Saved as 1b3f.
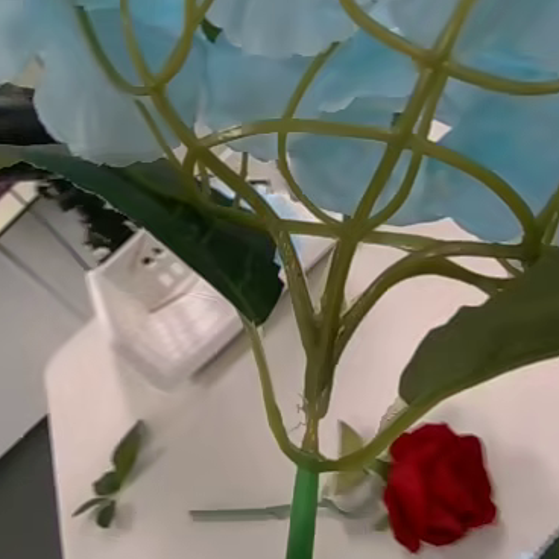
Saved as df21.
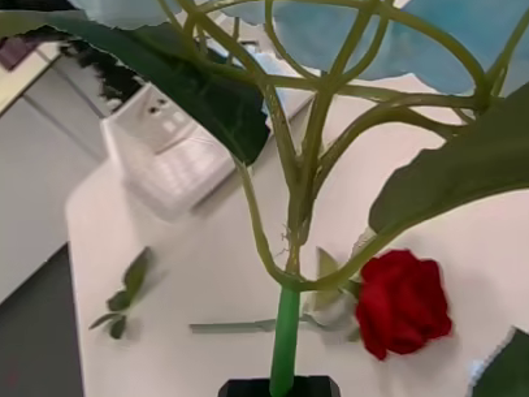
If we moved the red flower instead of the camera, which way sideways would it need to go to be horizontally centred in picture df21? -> left
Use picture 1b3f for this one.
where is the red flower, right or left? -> right
